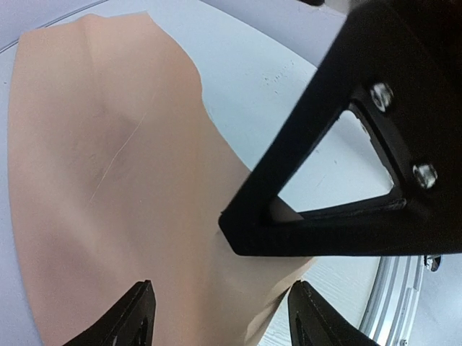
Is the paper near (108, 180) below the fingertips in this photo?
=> no
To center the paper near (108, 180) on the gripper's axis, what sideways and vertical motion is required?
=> 12.4 centimeters left and 2.8 centimeters down
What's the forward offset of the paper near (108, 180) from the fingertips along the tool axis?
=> 14.9 centimeters
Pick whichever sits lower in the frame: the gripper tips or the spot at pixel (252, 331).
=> the spot at pixel (252, 331)
